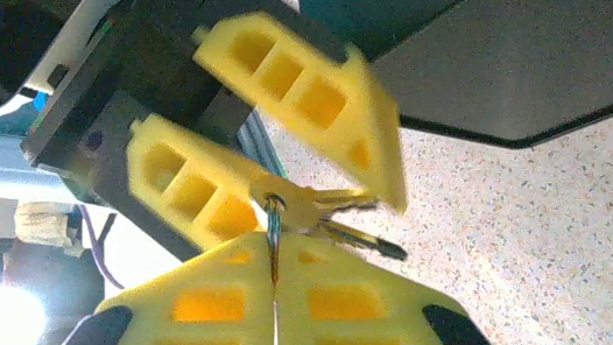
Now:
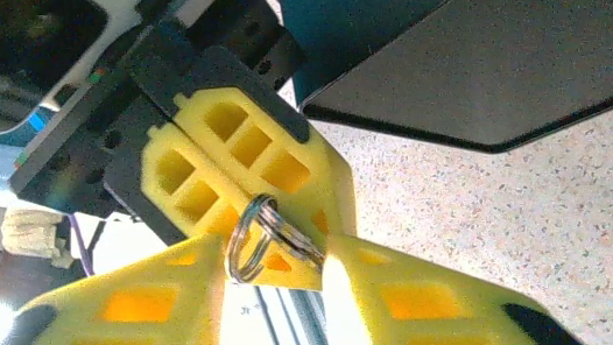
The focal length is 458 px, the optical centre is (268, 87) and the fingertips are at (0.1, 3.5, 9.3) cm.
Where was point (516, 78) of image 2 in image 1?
[546, 71]
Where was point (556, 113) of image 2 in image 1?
[585, 107]
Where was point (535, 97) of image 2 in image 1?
[564, 91]
